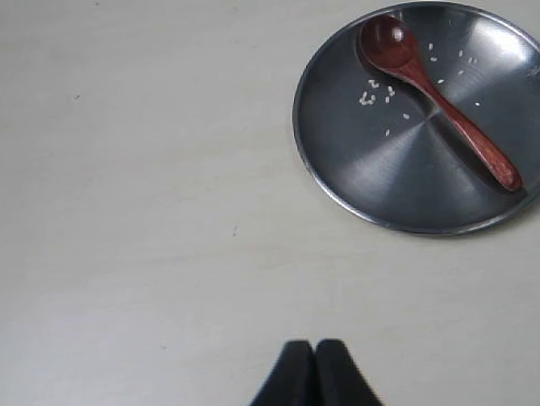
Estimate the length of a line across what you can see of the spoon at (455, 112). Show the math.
Real size ≈ 17.5 cm
Edges: (365, 22), (521, 177)
Size in pixels = sqrt((521 - 365)^2 + (177 - 22)^2) = 220 px
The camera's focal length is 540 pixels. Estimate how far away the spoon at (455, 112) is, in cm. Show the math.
Distance from the camera = focal length * real size / size in pixels = 540 * 17.5 / 220 = 43.0 cm
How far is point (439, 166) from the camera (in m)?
0.396
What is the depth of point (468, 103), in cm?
41.5
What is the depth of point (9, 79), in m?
0.453
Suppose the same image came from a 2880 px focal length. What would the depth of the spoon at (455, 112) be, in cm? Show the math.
Distance from the camera = focal length * real size / size in pixels = 2880 * 17.5 / 220 = 229.1 cm
